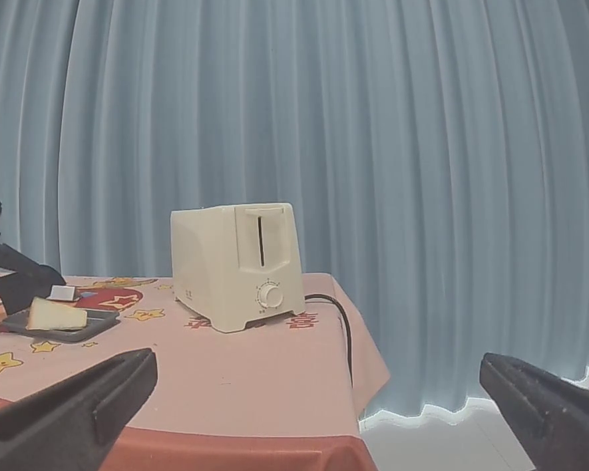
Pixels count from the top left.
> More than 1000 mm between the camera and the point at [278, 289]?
no
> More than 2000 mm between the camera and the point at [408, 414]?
no
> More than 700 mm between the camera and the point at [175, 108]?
yes
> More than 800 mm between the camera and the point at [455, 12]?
yes
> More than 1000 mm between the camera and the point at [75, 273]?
yes
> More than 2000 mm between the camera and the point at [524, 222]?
no
